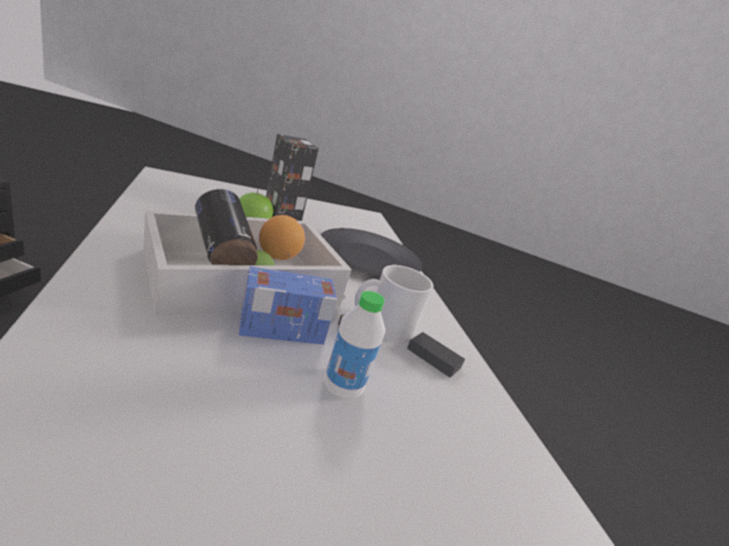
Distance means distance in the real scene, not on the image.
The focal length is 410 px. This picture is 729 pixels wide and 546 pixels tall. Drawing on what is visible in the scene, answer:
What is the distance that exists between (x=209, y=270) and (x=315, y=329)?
0.572ft

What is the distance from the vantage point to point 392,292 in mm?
660

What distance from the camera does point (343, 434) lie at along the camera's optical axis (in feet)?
1.61

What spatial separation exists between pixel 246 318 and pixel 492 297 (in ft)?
7.84

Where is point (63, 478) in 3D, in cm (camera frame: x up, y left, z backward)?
(-17.9, 26.3, -36.1)

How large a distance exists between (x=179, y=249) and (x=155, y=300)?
7.37 inches

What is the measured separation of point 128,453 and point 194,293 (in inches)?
9.69

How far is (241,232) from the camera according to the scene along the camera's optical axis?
0.63 metres

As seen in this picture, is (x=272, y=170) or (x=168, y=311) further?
(x=272, y=170)

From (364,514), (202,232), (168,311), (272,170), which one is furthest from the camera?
(272,170)

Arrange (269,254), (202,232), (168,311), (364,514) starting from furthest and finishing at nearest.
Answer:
(269,254), (202,232), (168,311), (364,514)

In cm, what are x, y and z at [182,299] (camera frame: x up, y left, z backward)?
(-3.8, 26.0, -59.2)

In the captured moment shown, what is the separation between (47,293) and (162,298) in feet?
0.49

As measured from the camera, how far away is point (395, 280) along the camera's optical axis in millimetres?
735

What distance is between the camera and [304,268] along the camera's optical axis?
0.67m

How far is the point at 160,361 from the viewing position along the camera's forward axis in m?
0.51

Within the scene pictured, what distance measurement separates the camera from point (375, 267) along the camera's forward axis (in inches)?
36.41

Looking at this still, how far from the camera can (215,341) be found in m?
0.57

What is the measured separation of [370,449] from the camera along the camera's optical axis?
481 millimetres

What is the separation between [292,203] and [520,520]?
74.0 cm

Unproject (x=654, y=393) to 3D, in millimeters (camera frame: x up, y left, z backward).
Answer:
(-643, -1546, -2209)

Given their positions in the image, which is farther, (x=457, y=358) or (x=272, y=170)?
(x=272, y=170)

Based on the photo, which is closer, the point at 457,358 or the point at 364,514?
the point at 364,514
